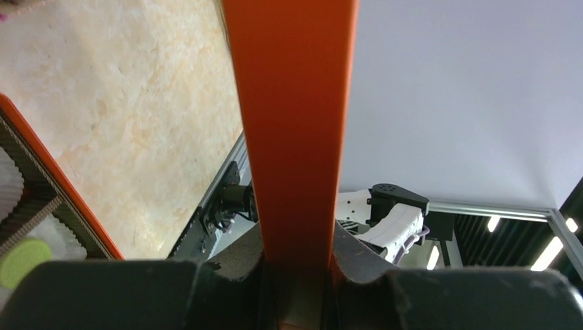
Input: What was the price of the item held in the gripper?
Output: The photo cannot show that.
Input: is pixel x=368, y=13 closer than 20 inches to the camera
Output: No.
Input: Along the viewing direction, how far away is pixel x=556, y=318? I need it in inches. Number only.
Output: 1.1
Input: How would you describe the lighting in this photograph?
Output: The scene is moderately well lit, with bright strip lights visible in the background on the right.
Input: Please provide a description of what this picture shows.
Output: A dark gripper holds an upright orange object above a beige, marbled surface, with an open orange-edged box containing white ruffled cups and a round yellow-green item at the left, and white and black robotic equipment beside a pale panel in the background.
Input: Check if pixel x=121, y=147 is closer to camera than the point at x=293, y=101.
Output: No.
